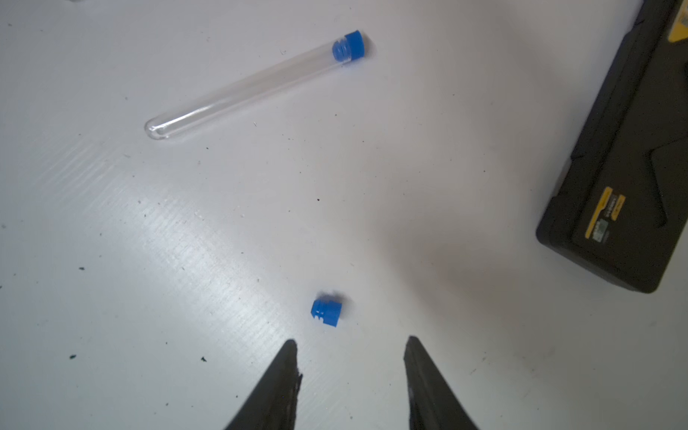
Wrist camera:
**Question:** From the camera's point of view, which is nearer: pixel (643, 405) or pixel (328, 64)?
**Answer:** Pixel (328, 64).

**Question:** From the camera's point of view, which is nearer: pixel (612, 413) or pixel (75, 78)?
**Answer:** Pixel (75, 78).

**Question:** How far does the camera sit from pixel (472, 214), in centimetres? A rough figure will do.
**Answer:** 21 centimeters.

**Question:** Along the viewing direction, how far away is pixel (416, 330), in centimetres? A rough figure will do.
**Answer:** 21 centimeters.

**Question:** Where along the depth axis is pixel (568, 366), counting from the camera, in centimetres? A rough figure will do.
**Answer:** 22 centimeters.

